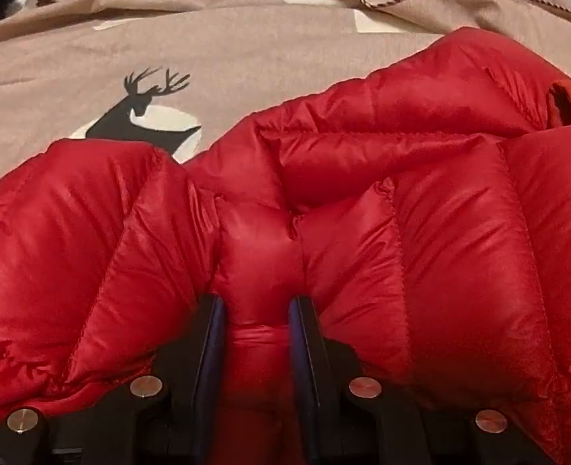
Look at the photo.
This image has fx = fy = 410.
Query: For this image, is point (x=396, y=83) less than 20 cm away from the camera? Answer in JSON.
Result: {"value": true}
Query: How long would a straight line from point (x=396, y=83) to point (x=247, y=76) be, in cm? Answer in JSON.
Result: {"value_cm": 9.3}
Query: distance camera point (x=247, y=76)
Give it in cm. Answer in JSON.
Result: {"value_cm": 20.0}
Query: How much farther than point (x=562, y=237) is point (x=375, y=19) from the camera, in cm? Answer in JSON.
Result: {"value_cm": 13.4}
